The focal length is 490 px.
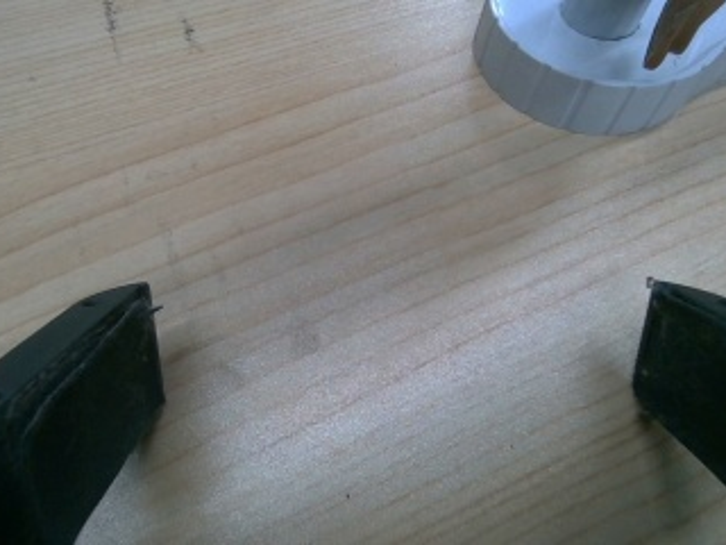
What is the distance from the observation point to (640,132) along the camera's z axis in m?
0.125

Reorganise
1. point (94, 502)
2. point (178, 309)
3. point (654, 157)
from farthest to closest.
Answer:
point (654, 157) > point (178, 309) > point (94, 502)

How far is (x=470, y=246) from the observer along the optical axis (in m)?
0.109

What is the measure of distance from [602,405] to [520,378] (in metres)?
0.015

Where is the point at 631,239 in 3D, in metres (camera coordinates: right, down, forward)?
(0.059, -0.007, 0.111)

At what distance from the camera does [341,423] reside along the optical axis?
0.091m

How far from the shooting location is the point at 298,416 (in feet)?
0.300

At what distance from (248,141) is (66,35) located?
68mm

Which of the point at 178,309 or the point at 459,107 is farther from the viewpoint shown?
the point at 459,107

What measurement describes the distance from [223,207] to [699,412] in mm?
97

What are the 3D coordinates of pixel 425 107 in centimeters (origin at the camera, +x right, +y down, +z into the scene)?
(1.6, -4.2, 12.7)

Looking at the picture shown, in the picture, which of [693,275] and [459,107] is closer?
[693,275]

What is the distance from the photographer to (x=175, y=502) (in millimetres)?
84

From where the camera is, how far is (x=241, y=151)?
0.119 meters

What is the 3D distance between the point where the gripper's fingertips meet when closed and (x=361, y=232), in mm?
18

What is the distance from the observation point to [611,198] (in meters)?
0.116

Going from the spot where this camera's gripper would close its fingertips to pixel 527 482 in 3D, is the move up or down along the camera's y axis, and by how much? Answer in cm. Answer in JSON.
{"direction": "down", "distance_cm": 3.0}

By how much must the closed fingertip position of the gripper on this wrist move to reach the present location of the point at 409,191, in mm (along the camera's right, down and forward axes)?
(6, -26, 1)

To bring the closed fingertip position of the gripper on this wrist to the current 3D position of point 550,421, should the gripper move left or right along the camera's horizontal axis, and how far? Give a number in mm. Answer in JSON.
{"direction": "right", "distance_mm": 30}

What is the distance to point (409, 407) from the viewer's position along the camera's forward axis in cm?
9.3

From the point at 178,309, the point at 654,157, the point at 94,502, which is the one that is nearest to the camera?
the point at 94,502

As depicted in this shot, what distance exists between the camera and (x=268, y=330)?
99mm

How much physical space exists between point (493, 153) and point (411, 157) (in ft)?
0.065

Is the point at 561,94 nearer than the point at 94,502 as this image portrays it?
No

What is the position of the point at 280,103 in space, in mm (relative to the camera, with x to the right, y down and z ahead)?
(-22, -44, 126)

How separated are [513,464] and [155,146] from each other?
0.106 m

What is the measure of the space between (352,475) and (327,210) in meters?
0.056
